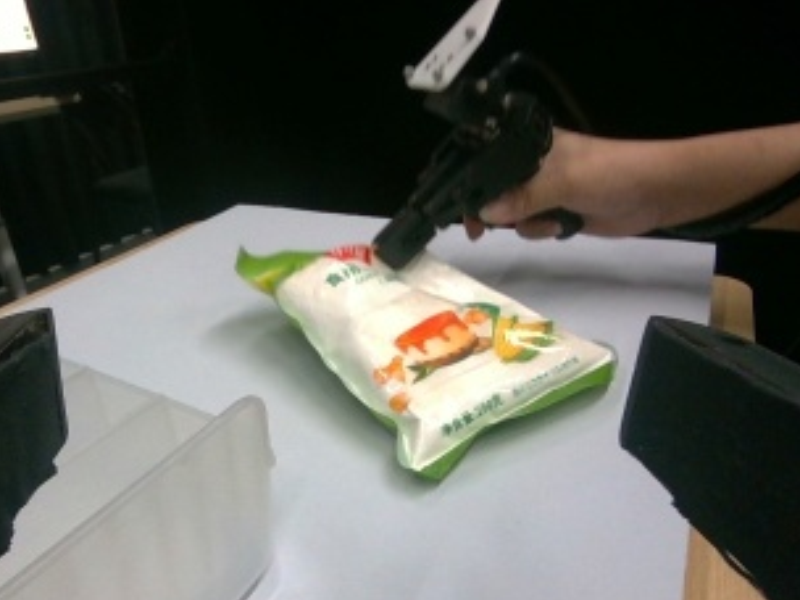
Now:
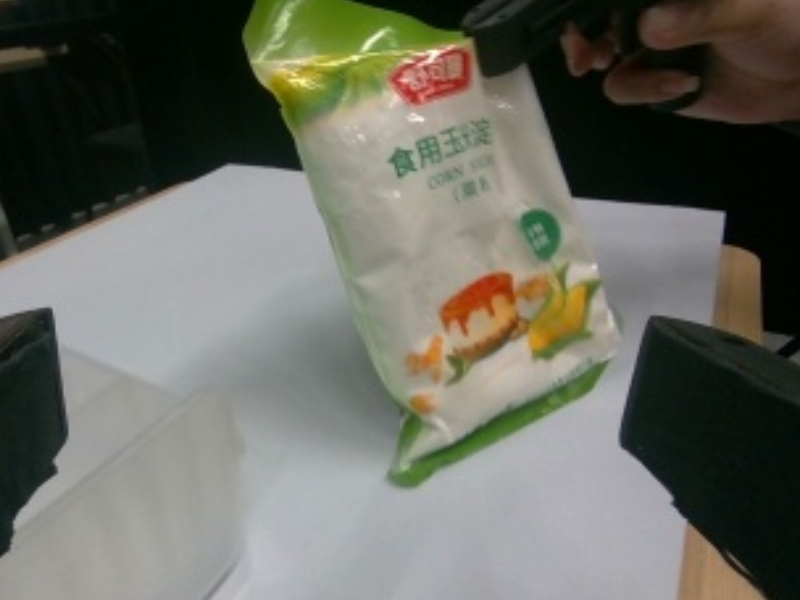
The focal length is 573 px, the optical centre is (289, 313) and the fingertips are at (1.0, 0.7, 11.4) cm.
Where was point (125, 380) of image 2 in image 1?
[157, 401]
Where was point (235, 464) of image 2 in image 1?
[265, 475]
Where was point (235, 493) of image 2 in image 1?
[267, 501]
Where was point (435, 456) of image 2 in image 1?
[442, 462]
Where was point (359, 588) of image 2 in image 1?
[383, 589]
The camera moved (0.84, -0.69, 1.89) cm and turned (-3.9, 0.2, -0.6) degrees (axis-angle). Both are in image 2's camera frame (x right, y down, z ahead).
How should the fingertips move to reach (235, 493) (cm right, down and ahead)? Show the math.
Same point in image 1: (267, 501)
Lens distortion: small
With the camera's turn undone = (267, 501) rotated by (3.9, -0.2, 0.6) degrees = (264, 458)
Shift in y = 458 - 493 = -35 px
Pixels from centre = 458 - 313 = 145 px
Depth = (focal length × move down - pixels from centre × move ahead) / shift = (573 × (-0.69) - 145 × 1.89) / (-35) = (-395.37 - 274.05) / (-35) = -669.42 / (-35) = 19.1 cm
Right of the camera = (x - centre x) × depth / focal length = (235 - 289) × 19.1 / 573 = -1.8 cm
Down from the camera = (y - centre y) × depth / focal length = (493 - 313) × 19.1 / 573 = 6.0 cm
From the fingertips = (right, down, depth) - fingertips = (-1.8, 6.0, 19.1) - (1.0, 0.7, 11.4) = (-2.8, 5.3, 7.7) cm
Would closing now pinch that exact spot? no
